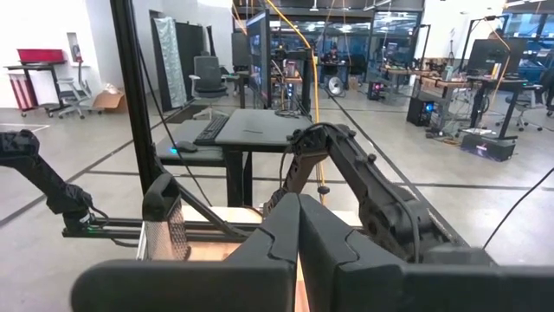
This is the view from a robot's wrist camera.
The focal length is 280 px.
What's the distance to the spot at [209, 57] from the camera position? 16.5 ft
At what distance from the camera does the spot at [491, 118] appear? 16.1 ft
Compare the depth of the spot at [192, 248] and the spot at [210, 174]. Which is farther? the spot at [210, 174]
Estimate depth: the spot at [512, 189]. 9.9 ft
Where along the depth axis is the spot at [145, 237], counting from the camera? 2.1 ft
Range to the spot at [132, 228]? 2.8 ft
